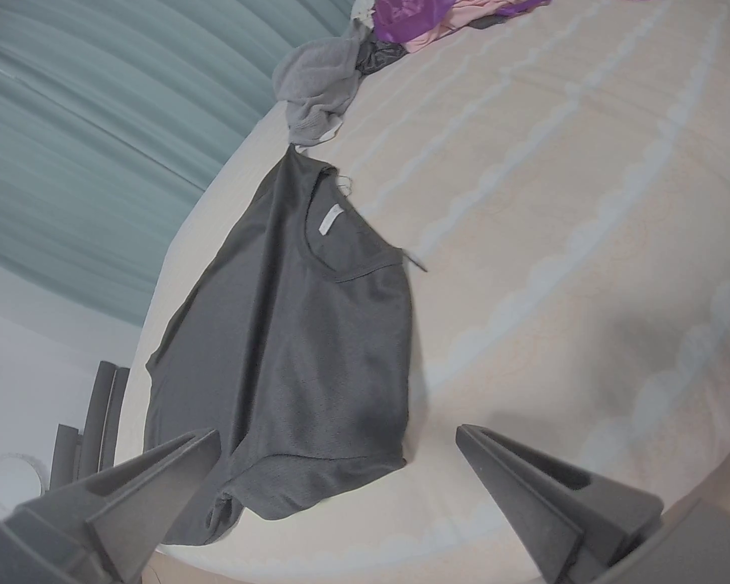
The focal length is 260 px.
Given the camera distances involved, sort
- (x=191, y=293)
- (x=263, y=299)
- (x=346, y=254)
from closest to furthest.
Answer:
1. (x=346, y=254)
2. (x=263, y=299)
3. (x=191, y=293)

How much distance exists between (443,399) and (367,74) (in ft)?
1.785

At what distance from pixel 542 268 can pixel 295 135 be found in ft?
1.310

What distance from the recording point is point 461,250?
0.527 ft

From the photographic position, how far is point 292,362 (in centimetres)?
18.6

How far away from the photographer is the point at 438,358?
0.141 meters

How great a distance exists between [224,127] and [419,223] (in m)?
1.579

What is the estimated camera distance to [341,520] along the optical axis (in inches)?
4.90

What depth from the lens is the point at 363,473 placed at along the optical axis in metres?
0.122

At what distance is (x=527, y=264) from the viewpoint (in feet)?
0.430

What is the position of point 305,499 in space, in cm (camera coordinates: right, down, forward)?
(-3.3, 12.6, 12.7)

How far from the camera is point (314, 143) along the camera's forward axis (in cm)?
37.2

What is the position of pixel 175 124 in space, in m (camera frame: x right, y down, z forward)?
(-1.024, -0.963, 1.071)

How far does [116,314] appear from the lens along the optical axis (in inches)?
69.06

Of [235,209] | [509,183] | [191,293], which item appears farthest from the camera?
[235,209]

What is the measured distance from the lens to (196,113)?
1.082 metres

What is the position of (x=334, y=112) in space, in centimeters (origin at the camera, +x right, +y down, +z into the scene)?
(-4.2, -29.1, 37.3)

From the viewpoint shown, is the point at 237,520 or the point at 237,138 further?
the point at 237,138

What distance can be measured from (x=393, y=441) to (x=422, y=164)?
211mm

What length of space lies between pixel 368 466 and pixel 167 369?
48.3 centimetres

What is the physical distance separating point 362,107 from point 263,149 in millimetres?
399

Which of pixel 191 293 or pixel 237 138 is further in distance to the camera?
pixel 237 138

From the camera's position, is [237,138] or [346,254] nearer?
[346,254]
